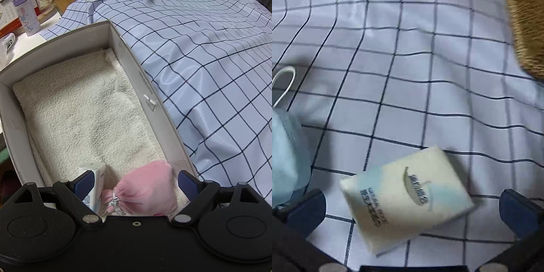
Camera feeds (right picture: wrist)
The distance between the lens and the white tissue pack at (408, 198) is 6.4 inches.
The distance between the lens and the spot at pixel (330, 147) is 8.1 inches.
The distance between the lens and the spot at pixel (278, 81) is 9.5 inches.
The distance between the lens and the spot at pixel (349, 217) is 7.1 inches.
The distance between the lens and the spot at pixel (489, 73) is 10.6 inches.
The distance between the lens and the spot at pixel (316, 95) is 9.2 inches.
